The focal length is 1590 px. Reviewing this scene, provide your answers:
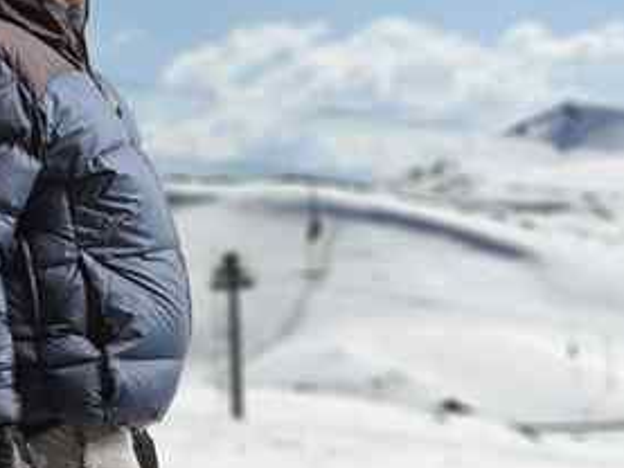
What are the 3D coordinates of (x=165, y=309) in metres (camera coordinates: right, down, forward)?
(-0.37, 0.19, 4.03)

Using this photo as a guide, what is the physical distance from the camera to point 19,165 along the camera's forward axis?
3.78m

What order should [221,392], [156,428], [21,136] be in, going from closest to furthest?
1. [21,136]
2. [156,428]
3. [221,392]

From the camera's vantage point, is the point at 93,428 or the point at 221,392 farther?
the point at 221,392

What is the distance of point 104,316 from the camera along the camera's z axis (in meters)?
3.89

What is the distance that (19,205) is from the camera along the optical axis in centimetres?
377

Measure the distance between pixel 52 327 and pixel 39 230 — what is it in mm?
244

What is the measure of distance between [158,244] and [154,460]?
600mm

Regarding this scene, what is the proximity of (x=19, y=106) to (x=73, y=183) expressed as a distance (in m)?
0.24

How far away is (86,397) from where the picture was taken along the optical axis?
3.86 meters

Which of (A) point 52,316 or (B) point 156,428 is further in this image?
(B) point 156,428

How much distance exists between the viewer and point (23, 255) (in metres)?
3.86

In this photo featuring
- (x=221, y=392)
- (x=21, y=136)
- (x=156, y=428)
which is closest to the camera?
(x=21, y=136)

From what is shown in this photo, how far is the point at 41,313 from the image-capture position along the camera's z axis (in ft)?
12.6

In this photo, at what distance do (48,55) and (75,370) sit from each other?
0.81 metres

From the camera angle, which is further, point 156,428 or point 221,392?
point 221,392

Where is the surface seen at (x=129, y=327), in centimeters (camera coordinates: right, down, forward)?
(-45, 23, 392)

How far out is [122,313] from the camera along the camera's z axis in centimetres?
390

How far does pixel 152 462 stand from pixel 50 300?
2.11 feet

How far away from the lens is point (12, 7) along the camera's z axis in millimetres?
4053

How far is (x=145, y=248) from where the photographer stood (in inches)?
158

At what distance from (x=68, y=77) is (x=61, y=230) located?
1.34 ft

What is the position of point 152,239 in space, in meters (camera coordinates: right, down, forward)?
(-0.41, 0.01, 4.04)
